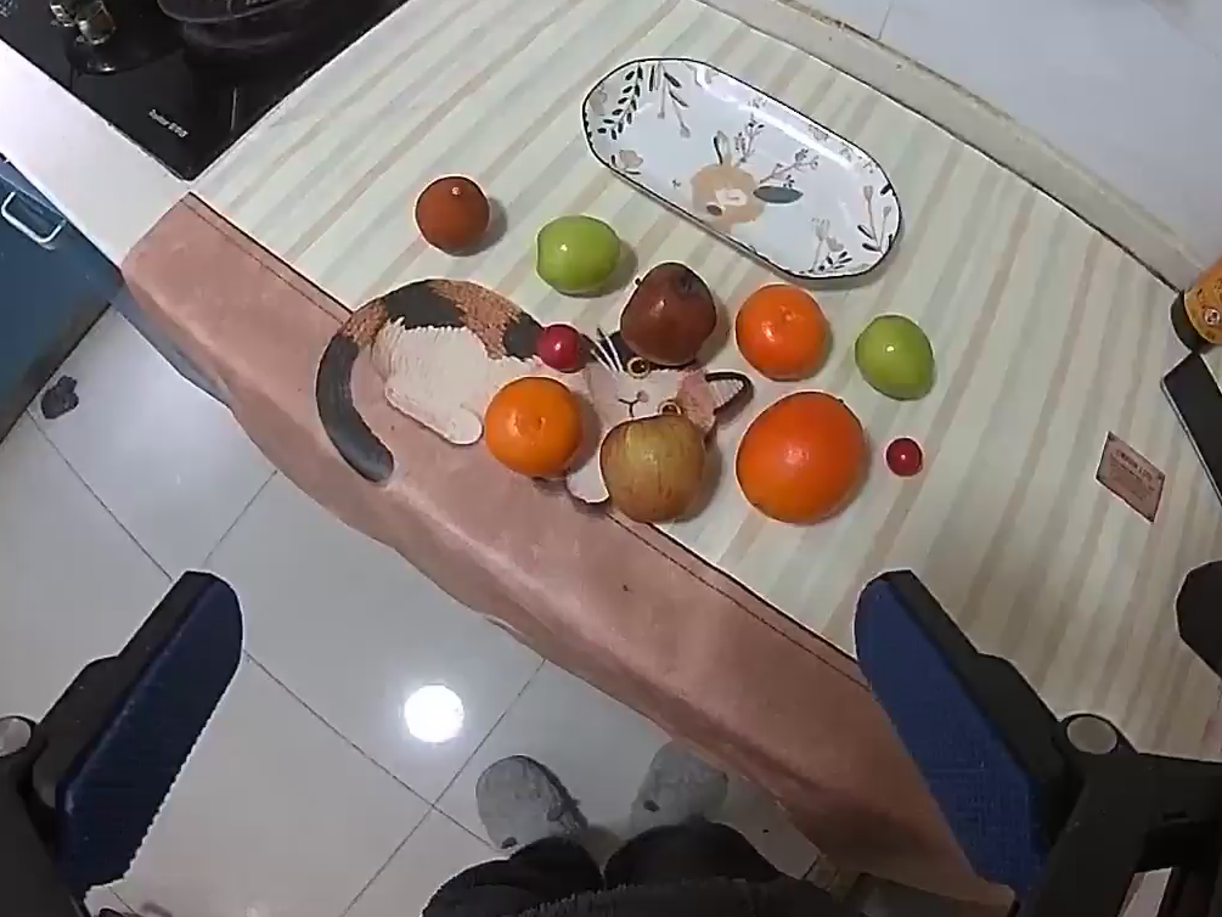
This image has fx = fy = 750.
When carrying the brown fruit at x=673, y=313 past obstacles, does the arm need less clearance than with the oval patterned plate at x=733, y=158?
Answer: yes
If a slot were cut just big enough for the oval patterned plate at x=733, y=158 to pass through lying flat, could the brown fruit at x=673, y=313 also pass through it?
Answer: yes
